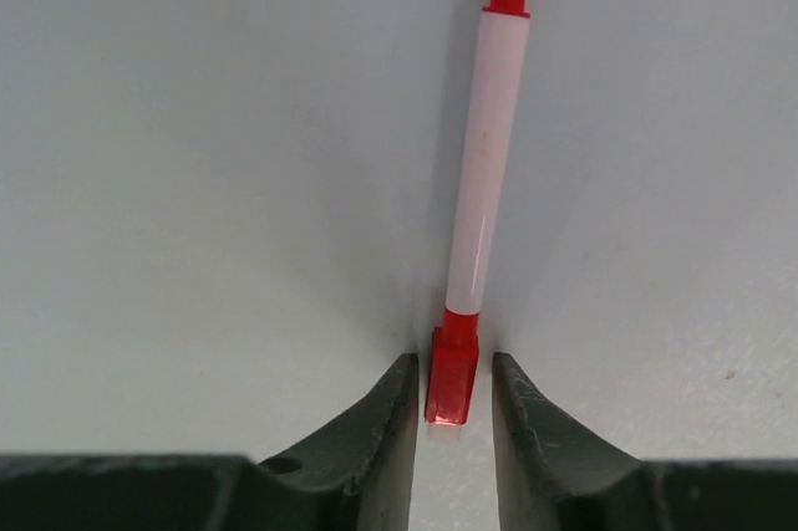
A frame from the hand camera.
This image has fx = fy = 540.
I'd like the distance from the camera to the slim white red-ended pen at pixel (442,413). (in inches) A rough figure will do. 6 inches
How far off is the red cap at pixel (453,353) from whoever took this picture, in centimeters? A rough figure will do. 14 centimeters
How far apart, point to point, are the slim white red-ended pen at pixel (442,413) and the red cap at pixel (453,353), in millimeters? 19 millimeters
